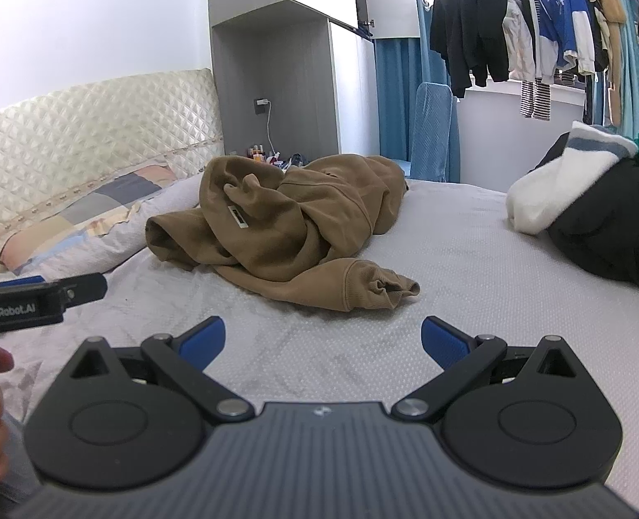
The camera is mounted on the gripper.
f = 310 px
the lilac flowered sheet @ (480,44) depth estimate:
No lilac flowered sheet visible.
camera-to-crumpled brown hoodie @ (286,229) distance:
0.50 m.
bed sheet pixel:
(463,254)
